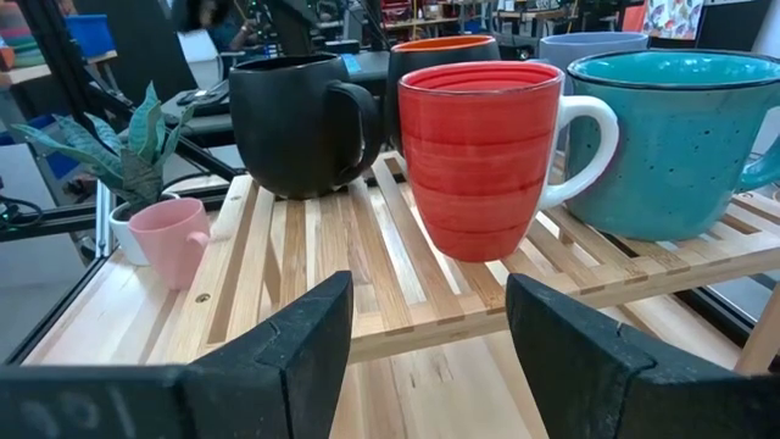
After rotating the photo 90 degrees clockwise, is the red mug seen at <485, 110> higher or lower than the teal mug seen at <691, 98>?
higher
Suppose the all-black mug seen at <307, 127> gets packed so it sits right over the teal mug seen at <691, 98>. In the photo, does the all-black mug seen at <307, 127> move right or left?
right
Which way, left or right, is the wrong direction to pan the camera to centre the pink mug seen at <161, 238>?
right
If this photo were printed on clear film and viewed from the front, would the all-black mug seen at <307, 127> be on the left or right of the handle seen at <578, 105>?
left
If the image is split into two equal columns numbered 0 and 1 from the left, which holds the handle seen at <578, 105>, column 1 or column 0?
column 1
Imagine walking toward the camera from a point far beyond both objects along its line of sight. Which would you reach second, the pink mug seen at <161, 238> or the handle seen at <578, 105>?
the handle
